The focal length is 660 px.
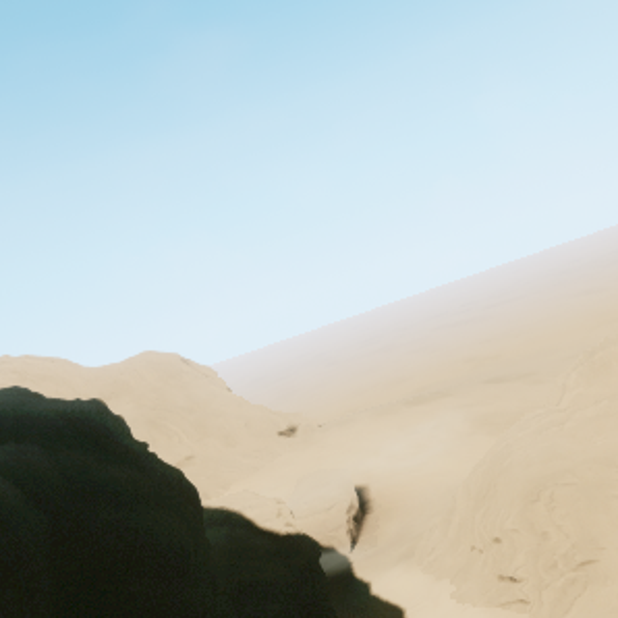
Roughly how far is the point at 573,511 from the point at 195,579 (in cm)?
2593

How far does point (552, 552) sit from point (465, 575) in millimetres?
7978

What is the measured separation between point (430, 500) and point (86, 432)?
139 feet

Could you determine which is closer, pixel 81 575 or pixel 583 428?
pixel 81 575

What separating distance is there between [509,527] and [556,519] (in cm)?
339

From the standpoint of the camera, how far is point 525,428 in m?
53.0

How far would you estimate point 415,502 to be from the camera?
234 ft

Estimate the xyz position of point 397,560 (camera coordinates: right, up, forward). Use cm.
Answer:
(787, -2180, 6006)

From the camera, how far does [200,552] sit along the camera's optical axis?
36759 millimetres

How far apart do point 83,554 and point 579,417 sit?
119ft

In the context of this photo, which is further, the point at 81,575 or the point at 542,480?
the point at 542,480

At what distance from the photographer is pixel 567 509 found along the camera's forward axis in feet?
150

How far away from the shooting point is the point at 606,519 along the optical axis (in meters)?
44.7

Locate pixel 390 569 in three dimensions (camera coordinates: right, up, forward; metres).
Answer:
(7.16, -22.03, 58.81)

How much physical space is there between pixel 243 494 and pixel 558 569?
2579cm

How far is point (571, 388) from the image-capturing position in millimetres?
52853

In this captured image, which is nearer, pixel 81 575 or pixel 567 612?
pixel 81 575

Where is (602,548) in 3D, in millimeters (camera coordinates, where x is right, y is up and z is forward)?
(19445, -15590, 44725)

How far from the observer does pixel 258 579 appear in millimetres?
49150

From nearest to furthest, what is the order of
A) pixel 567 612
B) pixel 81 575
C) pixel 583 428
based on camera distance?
pixel 81 575 < pixel 567 612 < pixel 583 428

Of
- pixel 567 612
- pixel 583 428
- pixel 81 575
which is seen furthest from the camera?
pixel 583 428

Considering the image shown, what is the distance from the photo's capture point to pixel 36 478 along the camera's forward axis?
33.6 meters

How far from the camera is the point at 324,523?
67618mm
